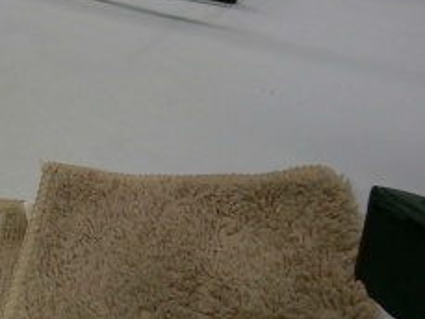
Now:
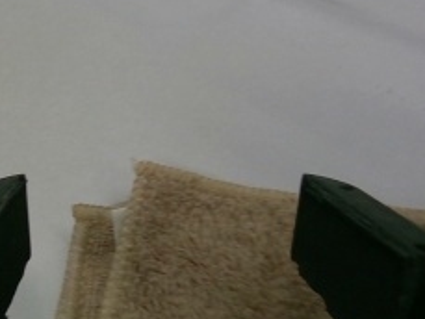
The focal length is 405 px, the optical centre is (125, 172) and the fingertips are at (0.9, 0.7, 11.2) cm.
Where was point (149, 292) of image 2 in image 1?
[51, 262]
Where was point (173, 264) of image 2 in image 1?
[71, 239]
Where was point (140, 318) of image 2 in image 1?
[42, 282]
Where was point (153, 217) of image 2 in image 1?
[56, 204]
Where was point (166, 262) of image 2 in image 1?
[66, 238]
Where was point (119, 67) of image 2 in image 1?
[53, 99]
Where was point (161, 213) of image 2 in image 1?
[63, 200]
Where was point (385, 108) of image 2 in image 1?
[267, 106]
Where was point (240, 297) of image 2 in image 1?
[120, 258]
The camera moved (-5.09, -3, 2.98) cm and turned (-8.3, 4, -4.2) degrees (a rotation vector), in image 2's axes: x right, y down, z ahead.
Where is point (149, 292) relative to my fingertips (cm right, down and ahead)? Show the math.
Match in image 1: (51, 262)
Lens distortion: small
Without the rotation = (51, 262) rotated by (8.3, -4, 4.2) degrees = (19, 196)
Parallax in x = 19 - 149 = -130 px
Pixels from centre = 19 - 125 = -106 px
Depth = (focal length · move right - pixels from centre · move ahead) / parallax = (405 · (-5.09) - (-106) · 2.98) / (-130) = (-2061.45 - (-315.88)) / (-130) = -1745.57 / (-130) = 13.4 cm
Right of the camera = (x - centre x) · depth / focal length = (149 - 125) · 13.4 / 405 = 0.8 cm
Down from the camera = (y - centre y) · depth / focal length = (292 - 172) · 13.4 / 405 = 4.0 cm
Offset = (right, down, depth) - fingertips = (0.8, 4.0, 13.4) - (0.9, 0.7, 11.2) = (-0.1, 3.3, 2.2) cm
If I closed now, would that point be between the fingertips? no
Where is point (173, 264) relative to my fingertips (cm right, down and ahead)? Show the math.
Match in image 1: (71, 239)
Lens distortion: small
Without the rotation = (71, 239) rotated by (8.3, -4, 4.2) degrees = (40, 175)
Parallax in x = 40 - 173 = -133 px
Pixels from centre = 40 - 125 = -85 px
Depth = (focal length · move right - pixels from centre · move ahead) / parallax = (405 · (-5.09) - (-85) · 2.98) / (-133) = (-2061.45 - (-253.3)) / (-133) = -1808.15 / (-133) = 13.6 cm
Right of the camera = (x - centre x) · depth / focal length = (173 - 125) · 13.6 / 405 = 1.6 cm
Down from the camera = (y - centre y) · depth / focal length = (264 - 172) · 13.6 / 405 = 3.1 cm
Offset = (right, down, depth) - fingertips = (1.6, 3.1, 13.6) - (0.9, 0.7, 11.2) = (0.7, 2.4, 2.4) cm
If I closed now, would that point be between the fingertips? no
